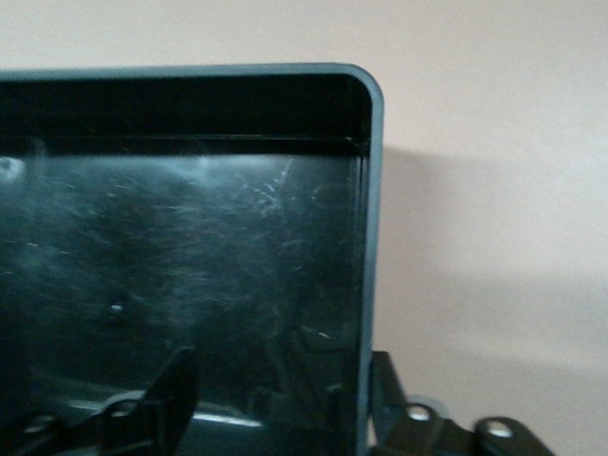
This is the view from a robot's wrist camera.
The depth of the box located at <158, 249> is 23.3 cm.
Of the spot at <17, 155> and the spot at <281, 129>, the lower depth value goes to the spot at <281, 129>.
The estimated depth of the spot at <4, 309> from the camera is 25.0 cm.
A straight line from the box located at <158, 249> to the spot at <281, 129> would be 9.8 cm long.
